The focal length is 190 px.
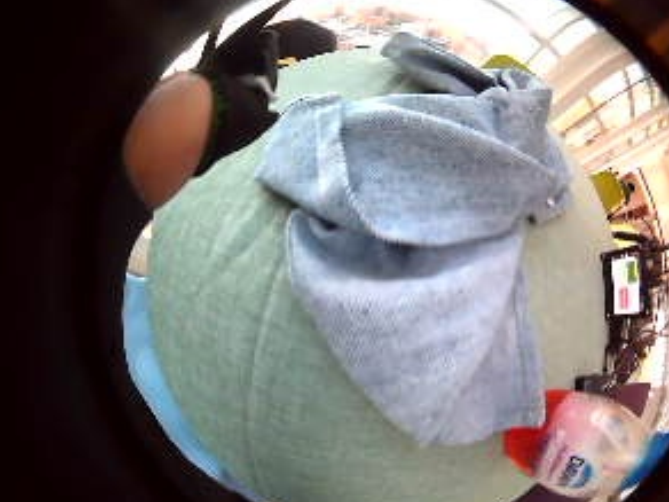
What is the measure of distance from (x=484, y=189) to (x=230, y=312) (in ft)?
0.54

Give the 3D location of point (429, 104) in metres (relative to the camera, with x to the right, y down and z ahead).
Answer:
(0.050, -0.093, 0.082)

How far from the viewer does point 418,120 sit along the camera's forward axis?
0.07m

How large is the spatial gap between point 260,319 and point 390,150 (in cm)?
11.5

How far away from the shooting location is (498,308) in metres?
0.06

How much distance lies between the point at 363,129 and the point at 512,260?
0.11 metres

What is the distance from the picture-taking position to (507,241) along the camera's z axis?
3.17 inches

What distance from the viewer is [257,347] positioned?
0.10 m

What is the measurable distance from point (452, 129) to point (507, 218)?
0.07 meters

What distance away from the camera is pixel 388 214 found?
90mm

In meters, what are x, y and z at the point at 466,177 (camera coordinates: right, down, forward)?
(0.068, -0.042, 0.079)

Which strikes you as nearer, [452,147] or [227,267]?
[452,147]

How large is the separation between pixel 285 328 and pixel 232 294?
3.9cm

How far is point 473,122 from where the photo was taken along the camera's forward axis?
0.255ft

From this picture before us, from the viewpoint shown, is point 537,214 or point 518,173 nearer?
point 518,173

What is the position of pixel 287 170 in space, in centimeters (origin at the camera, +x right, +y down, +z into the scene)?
(-2.8, -4.3, 9.8)

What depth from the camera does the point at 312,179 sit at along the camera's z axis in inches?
3.42

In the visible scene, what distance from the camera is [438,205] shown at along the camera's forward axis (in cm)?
8.8

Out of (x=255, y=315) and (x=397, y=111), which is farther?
(x=255, y=315)

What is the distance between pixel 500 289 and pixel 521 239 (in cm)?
4.9

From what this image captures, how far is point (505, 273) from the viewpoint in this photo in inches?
2.72
